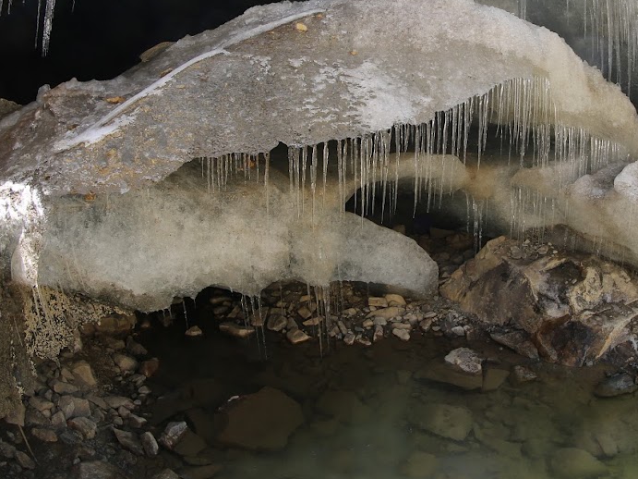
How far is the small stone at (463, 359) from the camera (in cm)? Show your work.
Endpoints: (443, 358), (482, 371)
Real size ≈ 24.2 cm
Size in pixels = √((482 - 443)² + (371 - 358)²) = 41 px
Focal length ≈ 770 px
Distance = focal length × real size / size in pixels = 770 × 24.2 / 41 = 454.5 cm
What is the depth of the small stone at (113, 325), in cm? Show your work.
Endpoints: (96, 327), (136, 321)
Real size ≈ 24.0 cm
Size in pixels = √((136 - 96)² + (327 - 321)²) = 40 px
Distance = focal length × real size / size in pixels = 770 × 24.0 / 40 = 462.0 cm
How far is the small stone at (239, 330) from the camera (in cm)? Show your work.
Endpoints: (218, 325), (254, 333)
Real size ≈ 22.9 cm
Size in pixels = √((254 - 218)² + (333 - 325)²) = 37 px
Distance = focal length × real size / size in pixels = 770 × 22.9 / 37 = 476.6 cm
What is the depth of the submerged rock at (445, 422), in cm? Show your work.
Endpoints: (418, 414), (472, 427)
Real size ≈ 29.4 cm
Size in pixels = √((472 - 418)² + (427 - 414)²) = 56 px
Distance = focal length × real size / size in pixels = 770 × 29.4 / 56 = 404.2 cm
